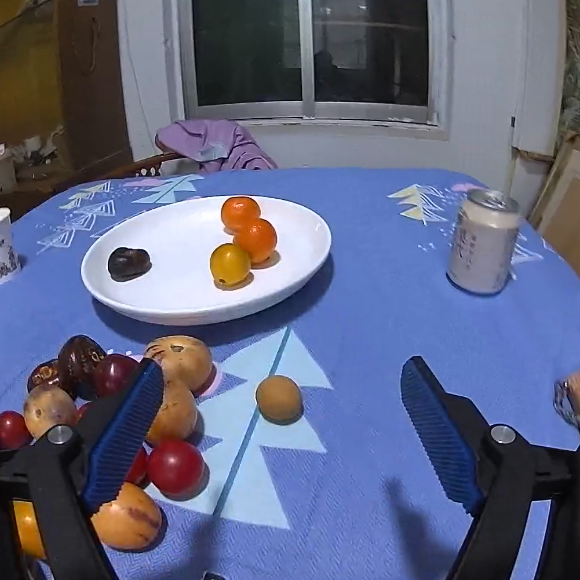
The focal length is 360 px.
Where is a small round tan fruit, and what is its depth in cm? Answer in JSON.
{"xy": [280, 401], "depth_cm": 20.3}
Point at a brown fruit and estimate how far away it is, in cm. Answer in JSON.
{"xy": [183, 357], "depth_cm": 22.1}
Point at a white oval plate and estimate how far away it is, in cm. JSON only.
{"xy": [180, 234], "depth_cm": 43.6}
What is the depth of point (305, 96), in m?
1.396
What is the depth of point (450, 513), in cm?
14.3
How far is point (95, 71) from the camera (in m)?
1.128
